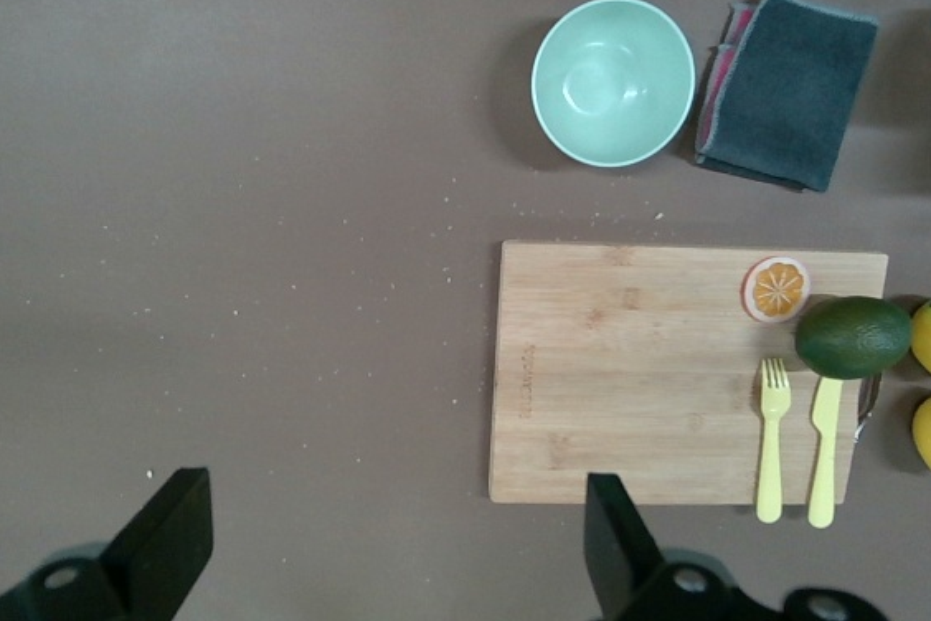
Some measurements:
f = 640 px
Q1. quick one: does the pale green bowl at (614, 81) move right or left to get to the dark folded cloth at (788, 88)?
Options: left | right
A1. right

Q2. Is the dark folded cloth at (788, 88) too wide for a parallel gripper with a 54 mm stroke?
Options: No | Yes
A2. Yes

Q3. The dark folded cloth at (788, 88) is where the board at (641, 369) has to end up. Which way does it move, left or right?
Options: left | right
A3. right

